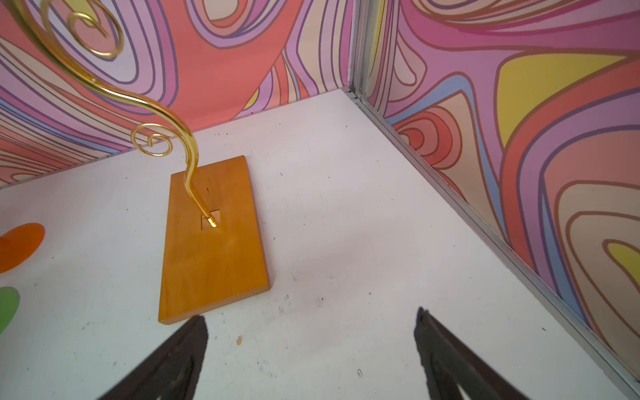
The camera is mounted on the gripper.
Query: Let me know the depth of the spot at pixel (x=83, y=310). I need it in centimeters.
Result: About 27.0 cm.
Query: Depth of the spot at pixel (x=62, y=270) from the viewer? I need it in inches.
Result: It's 11.9 in away.
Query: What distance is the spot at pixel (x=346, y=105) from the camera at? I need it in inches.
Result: That's 18.7 in.
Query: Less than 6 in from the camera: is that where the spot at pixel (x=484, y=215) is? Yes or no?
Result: no
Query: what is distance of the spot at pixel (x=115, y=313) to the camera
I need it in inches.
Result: I'd say 10.4 in.
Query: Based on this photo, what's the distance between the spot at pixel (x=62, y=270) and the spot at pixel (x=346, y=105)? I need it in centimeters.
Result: Straight line: 52.7 cm.
